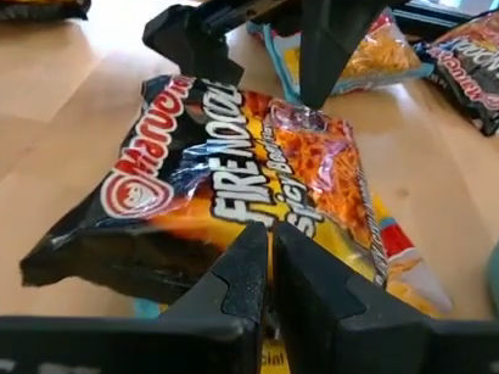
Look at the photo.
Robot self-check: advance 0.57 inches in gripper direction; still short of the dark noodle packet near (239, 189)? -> yes
